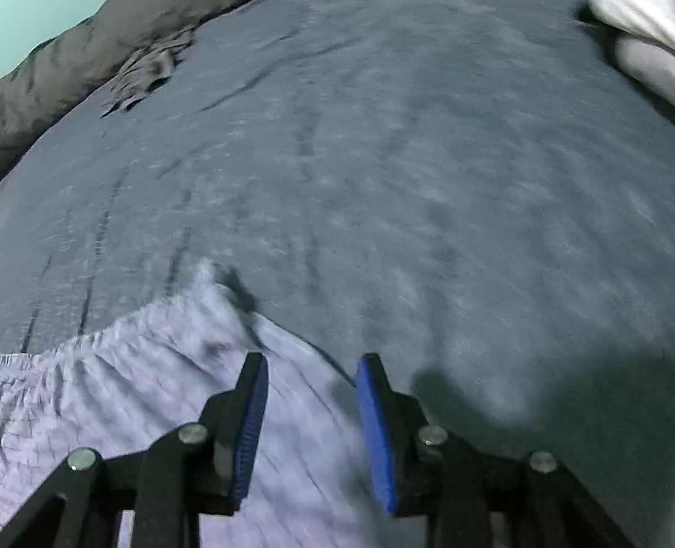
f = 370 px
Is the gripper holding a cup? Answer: No, it isn't.
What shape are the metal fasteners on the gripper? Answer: Round
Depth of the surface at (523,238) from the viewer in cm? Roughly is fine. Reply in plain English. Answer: About 16 cm from the camera.
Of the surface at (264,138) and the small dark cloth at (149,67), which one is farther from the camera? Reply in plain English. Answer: The small dark cloth at (149,67) sits farther back.
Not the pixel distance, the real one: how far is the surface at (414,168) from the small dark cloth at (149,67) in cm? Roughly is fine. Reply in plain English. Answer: Estimated: 51 cm.
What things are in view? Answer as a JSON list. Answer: ["pale lavender garment with a gathered edge", "grey bed sheet", "dark grey-brown pillow or cushion", "small crumpled dark cloth", "white fabric item", "black gripper with blue pads", "light green wall"]
